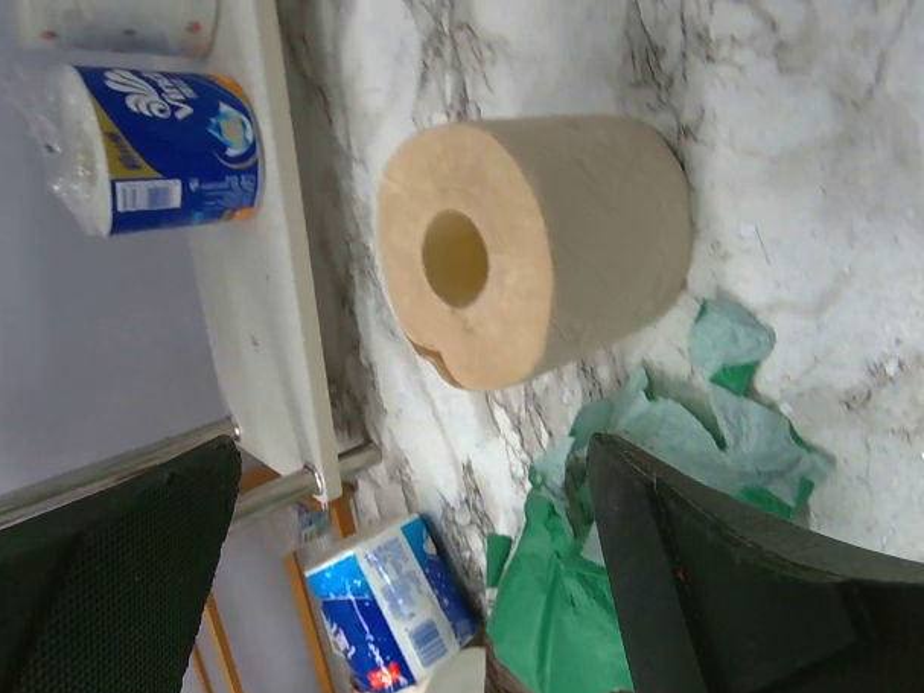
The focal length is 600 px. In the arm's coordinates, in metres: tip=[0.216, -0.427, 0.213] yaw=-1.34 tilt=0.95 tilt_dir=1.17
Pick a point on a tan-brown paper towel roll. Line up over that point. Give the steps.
Tan-brown paper towel roll: pixel (536, 235)
Where the gripper would land: (735, 312)
Error right in the picture: about -0.036 m
Error up in the picture: about 0.039 m
Picture right, in the arm's axes = (cos(yaw), sin(yaw)) = (cos(-1.34), sin(-1.34)) = (0.229, -0.973)
Picture up, in the arm's axes = (-sin(yaw), cos(yaw)) = (0.973, 0.229)
Move = error right * picture right + error up * picture up = -0.036 * (0.229, -0.973) + 0.039 * (0.973, 0.229) = (0.030, 0.044) m
Goal = tip + move = (0.216, -0.427) + (0.030, 0.044) = (0.246, -0.383) m
Length of the move = sqrt(0.030^2 + 0.044^2) = 0.053 m
Already lined up (within 0.02 m)? 0.053 >= 0.02, so no
